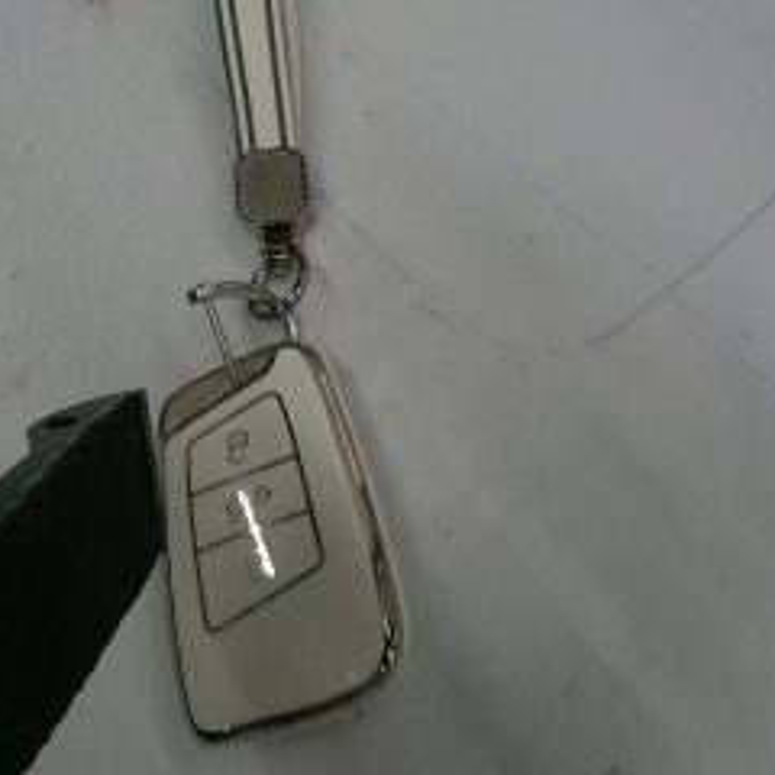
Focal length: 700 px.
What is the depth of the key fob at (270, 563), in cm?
12.5
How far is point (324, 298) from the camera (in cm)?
15.4
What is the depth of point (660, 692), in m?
0.123
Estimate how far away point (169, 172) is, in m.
0.169
